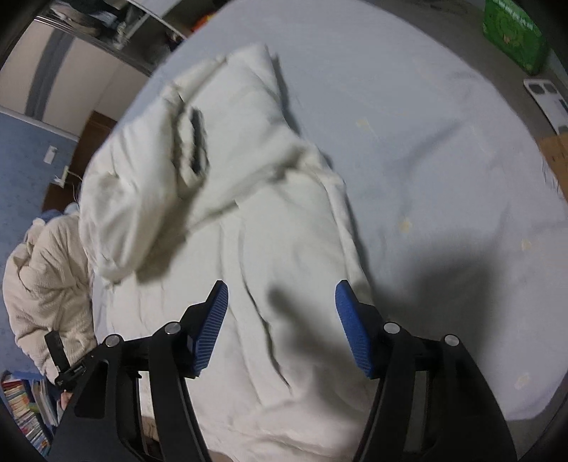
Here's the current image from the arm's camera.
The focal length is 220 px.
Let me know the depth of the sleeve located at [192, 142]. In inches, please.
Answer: 9.3 in
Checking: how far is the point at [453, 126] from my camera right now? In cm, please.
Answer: 14.8 cm
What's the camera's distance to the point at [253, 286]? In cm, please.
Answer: 21.9 cm
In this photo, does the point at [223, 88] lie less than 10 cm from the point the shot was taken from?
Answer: no
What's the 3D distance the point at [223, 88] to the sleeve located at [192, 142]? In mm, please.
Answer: 95 mm
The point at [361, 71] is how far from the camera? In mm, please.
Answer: 212 mm
